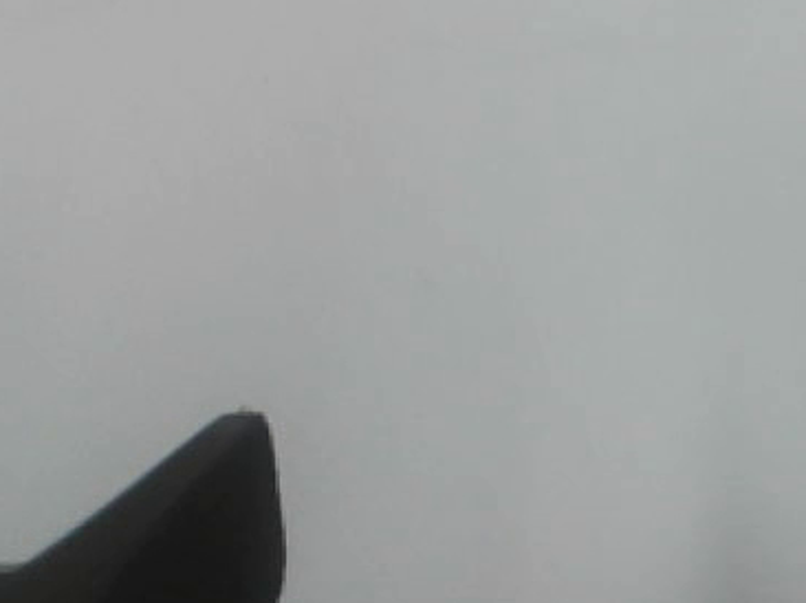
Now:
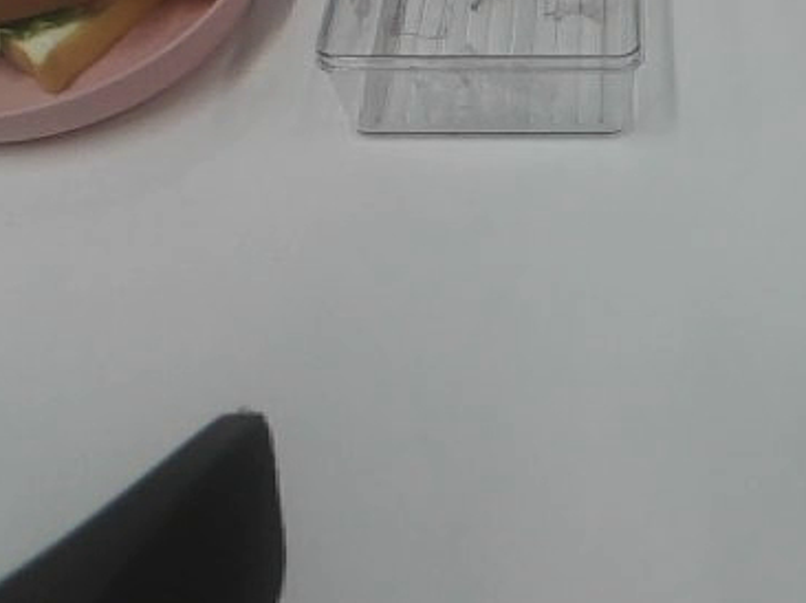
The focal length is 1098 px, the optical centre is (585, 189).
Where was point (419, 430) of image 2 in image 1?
[421, 270]
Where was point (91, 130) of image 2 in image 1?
out of view
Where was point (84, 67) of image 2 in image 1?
out of view
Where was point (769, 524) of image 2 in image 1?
[787, 378]
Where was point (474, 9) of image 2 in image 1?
out of view
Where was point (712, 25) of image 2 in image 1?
out of view
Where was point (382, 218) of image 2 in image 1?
[378, 32]
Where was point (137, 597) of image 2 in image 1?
on the gripper
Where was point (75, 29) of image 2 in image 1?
out of view
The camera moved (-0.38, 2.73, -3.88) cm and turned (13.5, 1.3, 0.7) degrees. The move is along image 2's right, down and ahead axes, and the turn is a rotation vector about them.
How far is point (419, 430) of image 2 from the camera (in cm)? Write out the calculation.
Match in image 1: (421, 270)
Lens distortion: small
With the camera's turn undone = (421, 270) rotated by (-13.5, -1.3, -0.7) degrees = (390, 543)
Shift in y = 543 - 430 = 113 px
Pixels from centre = 543 - 189 = 354 px
Depth = (focal length · move down - pixels from centre · move ahead) / shift = (1098 · 2.73 - 354 · (-3.88)) / 113 = (2997.54 - (-1373.52)) / 113 = 4371.06 / 113 = 38.7 cm
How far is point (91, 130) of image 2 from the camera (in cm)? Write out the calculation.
Match in image 1: out of view, so can't triangulate
Depth by eye ≈ 48.6 cm
